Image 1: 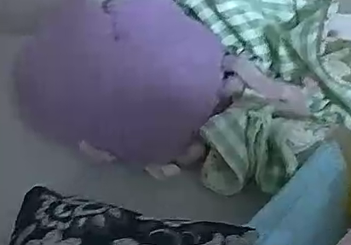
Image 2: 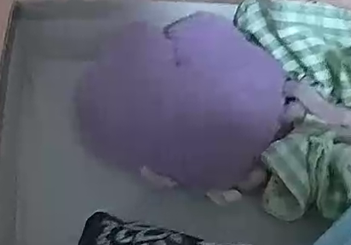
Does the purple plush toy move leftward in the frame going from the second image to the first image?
yes
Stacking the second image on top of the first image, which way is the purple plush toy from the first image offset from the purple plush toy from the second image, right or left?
left
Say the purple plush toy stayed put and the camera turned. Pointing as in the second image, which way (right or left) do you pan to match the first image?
right
